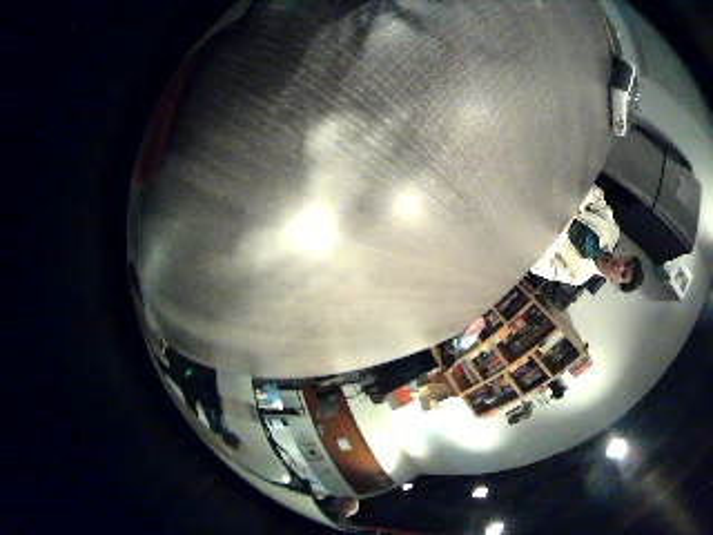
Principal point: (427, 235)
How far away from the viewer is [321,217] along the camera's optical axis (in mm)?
72

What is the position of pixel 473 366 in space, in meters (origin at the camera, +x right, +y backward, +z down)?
(0.545, -1.637, 1.566)

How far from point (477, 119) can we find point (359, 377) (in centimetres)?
255.9

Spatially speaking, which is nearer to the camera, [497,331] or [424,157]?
[424,157]

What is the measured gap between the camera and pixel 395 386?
1.742 meters

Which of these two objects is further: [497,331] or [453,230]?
[497,331]

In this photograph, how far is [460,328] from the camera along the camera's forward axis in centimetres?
38.7

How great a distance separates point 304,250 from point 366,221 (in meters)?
0.038

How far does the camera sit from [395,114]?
0.201 ft

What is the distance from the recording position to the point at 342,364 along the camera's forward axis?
7.71 inches

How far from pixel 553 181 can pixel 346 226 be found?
228 millimetres

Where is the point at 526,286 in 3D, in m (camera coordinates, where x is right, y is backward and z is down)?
(1.053, -1.576, 0.540)

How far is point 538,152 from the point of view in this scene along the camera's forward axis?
12.4 cm

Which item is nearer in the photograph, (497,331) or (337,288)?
(337,288)

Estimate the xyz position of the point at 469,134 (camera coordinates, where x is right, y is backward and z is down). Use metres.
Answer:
(0.023, -0.084, -0.057)

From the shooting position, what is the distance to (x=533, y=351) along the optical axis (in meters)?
1.275

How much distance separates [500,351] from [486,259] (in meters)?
1.960

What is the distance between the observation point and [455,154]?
0.088 m

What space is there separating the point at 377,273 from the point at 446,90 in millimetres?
118

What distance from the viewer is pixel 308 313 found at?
10.3 centimetres

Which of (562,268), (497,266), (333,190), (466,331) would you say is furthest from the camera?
(466,331)

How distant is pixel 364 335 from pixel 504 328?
6.153ft

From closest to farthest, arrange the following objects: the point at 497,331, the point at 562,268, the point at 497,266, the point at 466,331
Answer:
1. the point at 497,266
2. the point at 562,268
3. the point at 466,331
4. the point at 497,331
